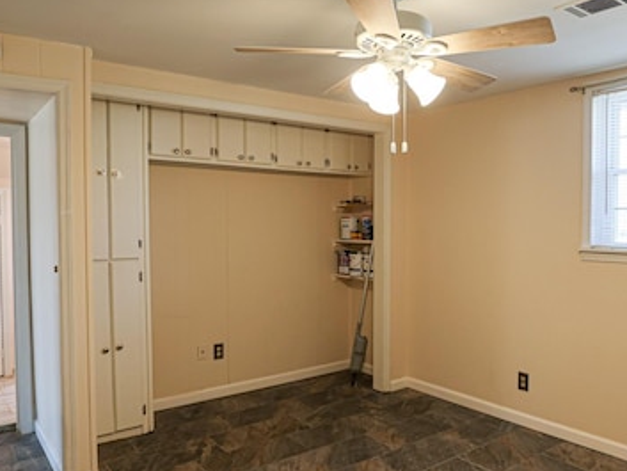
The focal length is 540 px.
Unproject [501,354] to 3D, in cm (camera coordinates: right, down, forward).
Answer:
(138, 87, 376)

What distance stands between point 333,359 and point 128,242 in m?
2.29

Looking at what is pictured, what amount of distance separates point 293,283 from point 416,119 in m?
1.79

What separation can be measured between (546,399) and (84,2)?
11.3 feet

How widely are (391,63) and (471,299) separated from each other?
7.91 feet

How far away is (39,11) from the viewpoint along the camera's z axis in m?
2.52

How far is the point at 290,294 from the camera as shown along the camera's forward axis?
487cm

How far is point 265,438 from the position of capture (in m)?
3.59

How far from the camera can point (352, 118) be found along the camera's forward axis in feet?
13.9

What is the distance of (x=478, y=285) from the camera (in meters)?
3.92

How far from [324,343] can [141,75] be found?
2.82m

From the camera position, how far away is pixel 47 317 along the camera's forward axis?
3383 mm

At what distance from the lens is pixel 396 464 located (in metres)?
3.11

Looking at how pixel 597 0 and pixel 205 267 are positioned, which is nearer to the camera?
pixel 597 0

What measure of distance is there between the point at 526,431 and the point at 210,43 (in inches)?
123

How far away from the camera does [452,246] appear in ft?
13.5

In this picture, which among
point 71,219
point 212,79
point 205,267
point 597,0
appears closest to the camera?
point 597,0

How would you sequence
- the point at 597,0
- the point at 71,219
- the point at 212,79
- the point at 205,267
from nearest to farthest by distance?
the point at 597,0 < the point at 71,219 < the point at 212,79 < the point at 205,267

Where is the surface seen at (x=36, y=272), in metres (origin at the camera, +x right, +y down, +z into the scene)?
(-1.75, 0.24, 3.68)

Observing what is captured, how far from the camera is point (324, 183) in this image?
5.02m

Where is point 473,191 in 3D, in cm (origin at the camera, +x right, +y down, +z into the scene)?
(121, -33, 394)

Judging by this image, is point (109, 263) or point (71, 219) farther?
point (109, 263)

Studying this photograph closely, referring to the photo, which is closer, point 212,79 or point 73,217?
point 73,217
